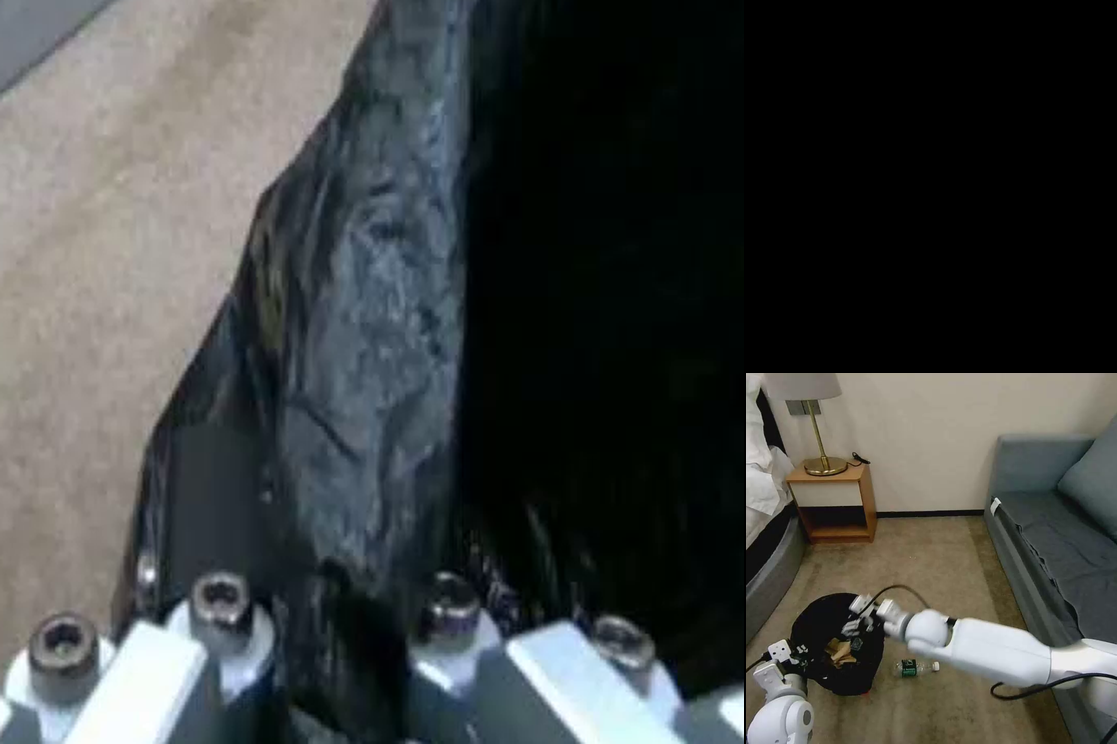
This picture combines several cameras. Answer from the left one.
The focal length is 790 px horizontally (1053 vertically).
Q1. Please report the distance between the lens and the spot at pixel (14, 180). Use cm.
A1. Looking through the camera, the spot at pixel (14, 180) is about 55.2 centimeters away.

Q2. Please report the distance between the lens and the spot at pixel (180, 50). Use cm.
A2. Looking through the camera, the spot at pixel (180, 50) is about 69.0 centimeters away.

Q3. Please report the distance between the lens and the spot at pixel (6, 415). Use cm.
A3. Looking through the camera, the spot at pixel (6, 415) is about 45.2 centimeters away.

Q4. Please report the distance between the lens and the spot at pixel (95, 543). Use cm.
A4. Looking through the camera, the spot at pixel (95, 543) is about 43.0 centimeters away.

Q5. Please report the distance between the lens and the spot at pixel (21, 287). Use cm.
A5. Looking through the camera, the spot at pixel (21, 287) is about 50.6 centimeters away.

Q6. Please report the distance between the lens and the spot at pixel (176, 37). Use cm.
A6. Looking through the camera, the spot at pixel (176, 37) is about 69.6 centimeters away.

